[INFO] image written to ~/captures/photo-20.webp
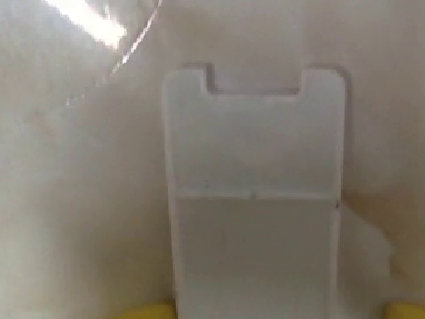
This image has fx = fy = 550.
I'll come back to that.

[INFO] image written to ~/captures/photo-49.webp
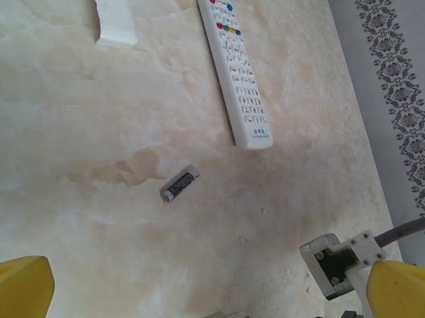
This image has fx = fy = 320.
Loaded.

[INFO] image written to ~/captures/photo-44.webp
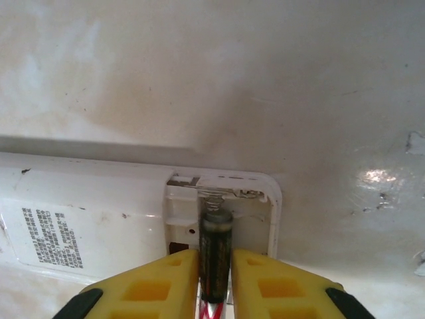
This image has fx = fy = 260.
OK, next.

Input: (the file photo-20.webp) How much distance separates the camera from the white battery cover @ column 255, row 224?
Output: 8.5 centimeters
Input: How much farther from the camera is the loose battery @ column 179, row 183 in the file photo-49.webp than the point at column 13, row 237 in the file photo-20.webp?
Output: 16.7 centimeters
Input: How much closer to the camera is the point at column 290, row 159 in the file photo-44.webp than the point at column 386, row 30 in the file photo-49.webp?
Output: 63.0 centimeters
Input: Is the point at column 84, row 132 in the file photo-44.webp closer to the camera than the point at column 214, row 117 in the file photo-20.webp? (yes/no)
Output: no
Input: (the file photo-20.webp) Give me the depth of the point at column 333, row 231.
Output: 8.4 centimeters
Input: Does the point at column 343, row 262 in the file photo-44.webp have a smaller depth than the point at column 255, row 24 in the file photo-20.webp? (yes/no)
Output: no
